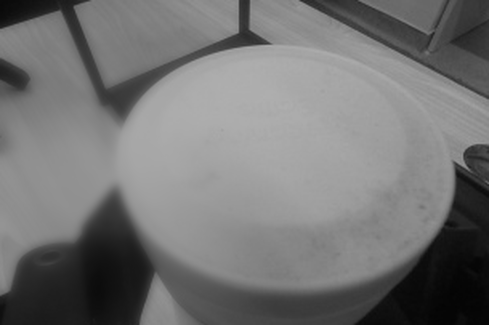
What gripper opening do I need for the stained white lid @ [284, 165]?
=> roughly 0.062 metres
